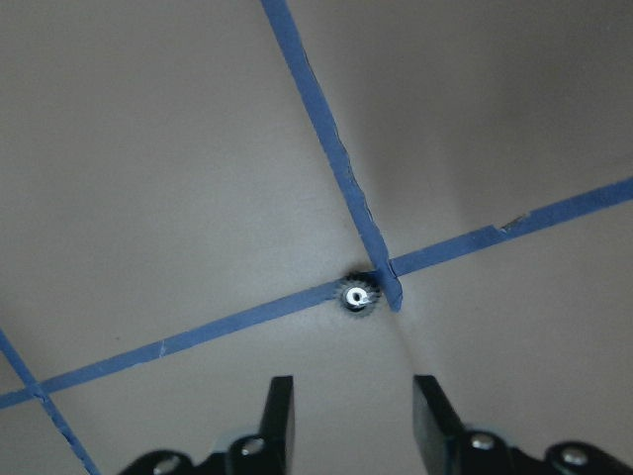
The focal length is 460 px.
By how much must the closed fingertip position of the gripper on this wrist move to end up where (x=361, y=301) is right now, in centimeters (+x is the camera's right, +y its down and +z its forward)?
(1.0, -2.5, 7.7)

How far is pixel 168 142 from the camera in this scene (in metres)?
0.23

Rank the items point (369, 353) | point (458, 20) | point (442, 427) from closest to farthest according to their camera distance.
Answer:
point (442, 427) → point (458, 20) → point (369, 353)

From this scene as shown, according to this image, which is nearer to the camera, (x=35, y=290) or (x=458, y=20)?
(x=458, y=20)

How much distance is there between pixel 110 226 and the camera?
0.817ft

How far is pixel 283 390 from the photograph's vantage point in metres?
0.14

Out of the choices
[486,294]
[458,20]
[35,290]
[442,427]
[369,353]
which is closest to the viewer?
[442,427]

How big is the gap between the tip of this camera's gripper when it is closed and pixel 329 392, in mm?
104

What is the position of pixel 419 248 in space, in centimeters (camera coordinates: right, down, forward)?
(4.9, 0.5, 22.3)

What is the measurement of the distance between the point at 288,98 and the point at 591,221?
14.8 centimetres

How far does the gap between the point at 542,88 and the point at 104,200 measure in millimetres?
218

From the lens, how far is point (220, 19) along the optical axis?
0.20m

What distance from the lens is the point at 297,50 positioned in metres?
0.20

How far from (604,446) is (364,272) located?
0.16m

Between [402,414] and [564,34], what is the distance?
201mm

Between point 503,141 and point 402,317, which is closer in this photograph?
point 503,141

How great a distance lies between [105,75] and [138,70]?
1.8cm

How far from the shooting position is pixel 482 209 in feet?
0.70

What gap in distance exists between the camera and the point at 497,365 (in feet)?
0.78

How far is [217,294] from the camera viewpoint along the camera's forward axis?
251 mm

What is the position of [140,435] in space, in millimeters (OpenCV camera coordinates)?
(-114, 128, 296)

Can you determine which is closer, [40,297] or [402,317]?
[402,317]

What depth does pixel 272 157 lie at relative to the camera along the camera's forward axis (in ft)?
0.73

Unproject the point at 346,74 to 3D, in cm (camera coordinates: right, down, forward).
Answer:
(1.2, -7.2, 20.3)

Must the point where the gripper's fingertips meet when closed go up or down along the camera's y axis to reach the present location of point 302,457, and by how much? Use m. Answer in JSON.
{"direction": "down", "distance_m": 0.076}

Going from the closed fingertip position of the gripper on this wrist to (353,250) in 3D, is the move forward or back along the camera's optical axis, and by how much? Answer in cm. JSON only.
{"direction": "forward", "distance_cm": 6.9}

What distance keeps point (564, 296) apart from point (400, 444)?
0.12 meters
